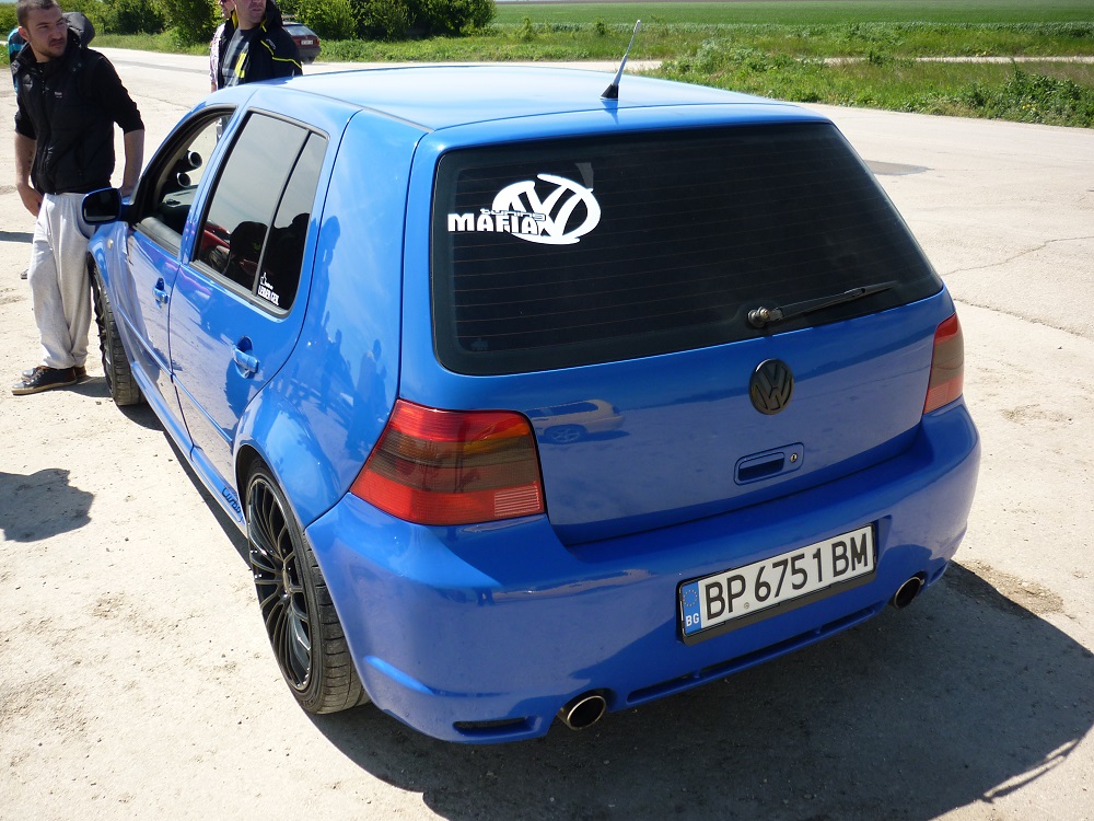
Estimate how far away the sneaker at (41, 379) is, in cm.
476.9
